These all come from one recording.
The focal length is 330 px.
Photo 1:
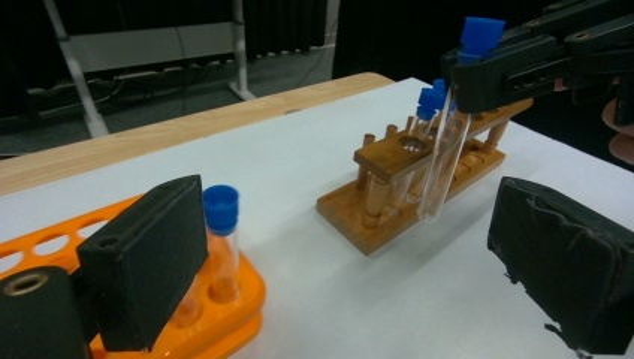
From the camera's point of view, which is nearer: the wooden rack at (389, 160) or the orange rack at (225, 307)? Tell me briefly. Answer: The orange rack, I think.
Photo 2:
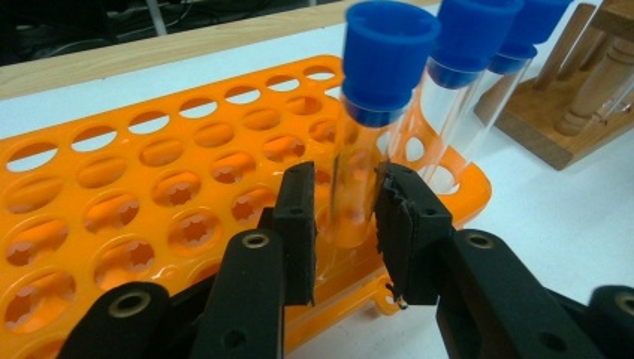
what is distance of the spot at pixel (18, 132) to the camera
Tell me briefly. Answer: Estimated at 207 mm.
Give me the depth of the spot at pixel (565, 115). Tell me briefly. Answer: Looks like 198 mm.
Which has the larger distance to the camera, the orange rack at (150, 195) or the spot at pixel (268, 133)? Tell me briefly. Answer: The spot at pixel (268, 133), I'd say.
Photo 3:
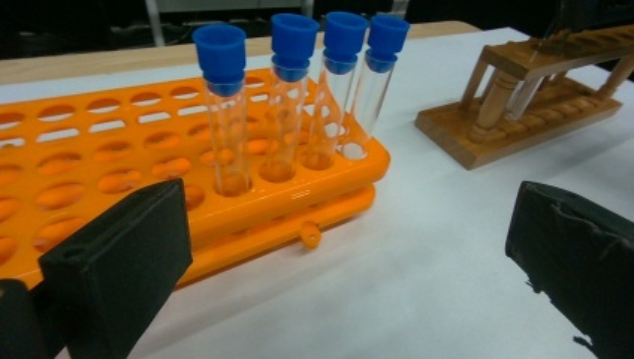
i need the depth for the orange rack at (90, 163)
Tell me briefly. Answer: 152 mm or so.
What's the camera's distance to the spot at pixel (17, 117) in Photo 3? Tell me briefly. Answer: The spot at pixel (17, 117) in Photo 3 sits about 173 mm away.
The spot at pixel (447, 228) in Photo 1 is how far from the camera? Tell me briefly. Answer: I'd say 303 mm.
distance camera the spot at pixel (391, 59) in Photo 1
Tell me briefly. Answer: Roughly 1263 mm.
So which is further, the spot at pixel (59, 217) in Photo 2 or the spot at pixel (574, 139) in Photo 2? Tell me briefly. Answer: It would be the spot at pixel (574, 139) in Photo 2.
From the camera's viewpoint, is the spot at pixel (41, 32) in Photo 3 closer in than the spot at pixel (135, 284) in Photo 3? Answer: no
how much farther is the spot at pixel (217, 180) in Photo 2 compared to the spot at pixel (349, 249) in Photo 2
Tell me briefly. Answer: Estimated 33 mm.
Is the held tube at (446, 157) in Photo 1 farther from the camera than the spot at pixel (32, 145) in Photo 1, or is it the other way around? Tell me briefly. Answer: That would be the spot at pixel (32, 145) in Photo 1.
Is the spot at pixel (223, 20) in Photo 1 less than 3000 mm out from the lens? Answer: yes
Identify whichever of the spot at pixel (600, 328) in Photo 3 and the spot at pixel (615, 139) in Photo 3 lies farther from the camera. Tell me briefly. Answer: The spot at pixel (615, 139) in Photo 3.
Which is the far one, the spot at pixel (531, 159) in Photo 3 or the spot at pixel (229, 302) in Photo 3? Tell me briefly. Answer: Probably the spot at pixel (531, 159) in Photo 3.
